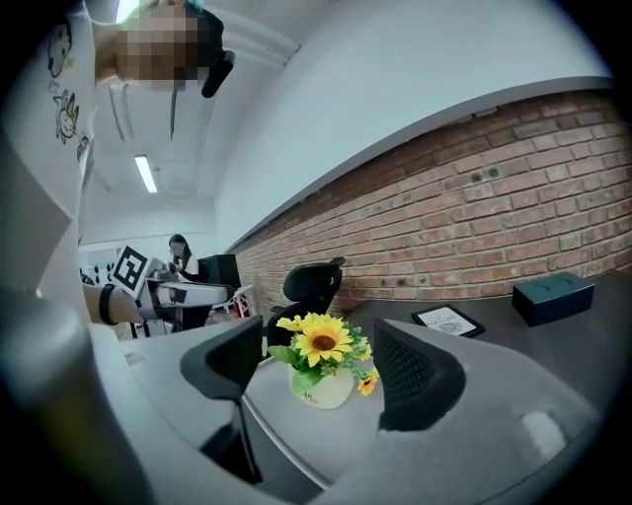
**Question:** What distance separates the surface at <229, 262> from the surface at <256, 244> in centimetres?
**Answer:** 38.9

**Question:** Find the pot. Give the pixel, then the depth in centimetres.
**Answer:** <322, 388>, 18.7 centimeters

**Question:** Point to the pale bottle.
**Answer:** no pale bottle visible

